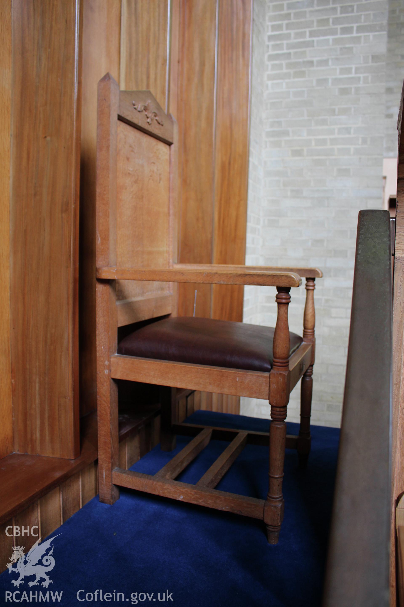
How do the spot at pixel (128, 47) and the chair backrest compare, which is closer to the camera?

the chair backrest

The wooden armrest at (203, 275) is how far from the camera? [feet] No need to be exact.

about 6 ft

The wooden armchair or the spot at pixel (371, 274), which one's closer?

the spot at pixel (371, 274)

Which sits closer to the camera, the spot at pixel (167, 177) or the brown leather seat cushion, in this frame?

the brown leather seat cushion

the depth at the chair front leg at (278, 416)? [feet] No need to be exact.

about 6 ft

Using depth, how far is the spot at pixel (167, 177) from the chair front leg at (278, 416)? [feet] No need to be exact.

about 3 ft

